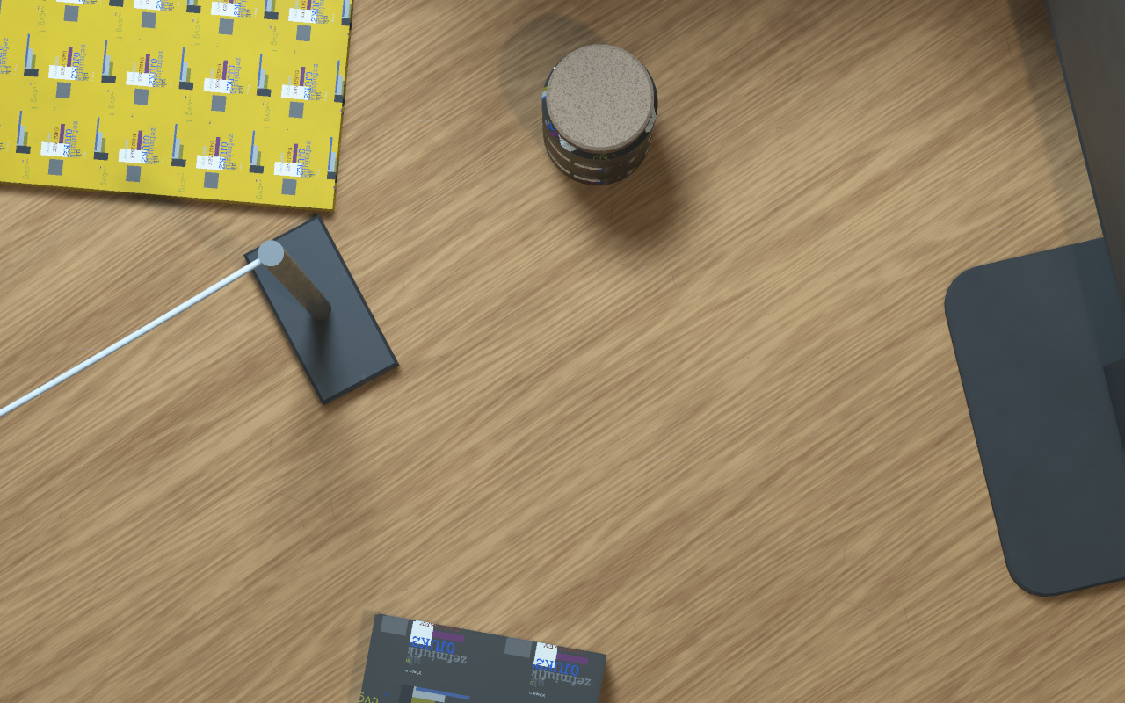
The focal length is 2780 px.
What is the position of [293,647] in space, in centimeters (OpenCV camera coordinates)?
(-17.4, 19.2, 180.4)

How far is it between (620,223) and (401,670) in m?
0.325

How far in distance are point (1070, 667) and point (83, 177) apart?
2.351ft

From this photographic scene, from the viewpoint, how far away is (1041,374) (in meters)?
1.809

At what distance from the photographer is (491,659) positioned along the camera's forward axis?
1.771 meters

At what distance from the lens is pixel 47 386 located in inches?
60.60

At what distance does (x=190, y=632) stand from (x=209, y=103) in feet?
1.132

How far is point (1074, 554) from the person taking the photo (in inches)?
70.84

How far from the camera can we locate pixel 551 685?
1770mm

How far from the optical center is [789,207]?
5.997ft

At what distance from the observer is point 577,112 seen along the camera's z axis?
1695 millimetres

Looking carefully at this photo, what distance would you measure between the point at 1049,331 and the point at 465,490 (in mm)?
395

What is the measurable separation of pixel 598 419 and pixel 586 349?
4.7cm

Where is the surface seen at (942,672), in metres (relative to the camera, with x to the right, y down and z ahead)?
(0.246, 0.208, 1.803)

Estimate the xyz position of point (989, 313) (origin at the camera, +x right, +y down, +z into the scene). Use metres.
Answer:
(0.278, -0.025, 1.812)

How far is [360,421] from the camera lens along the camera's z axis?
181.6 centimetres

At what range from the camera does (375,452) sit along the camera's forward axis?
71.45 inches

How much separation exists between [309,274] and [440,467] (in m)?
0.152
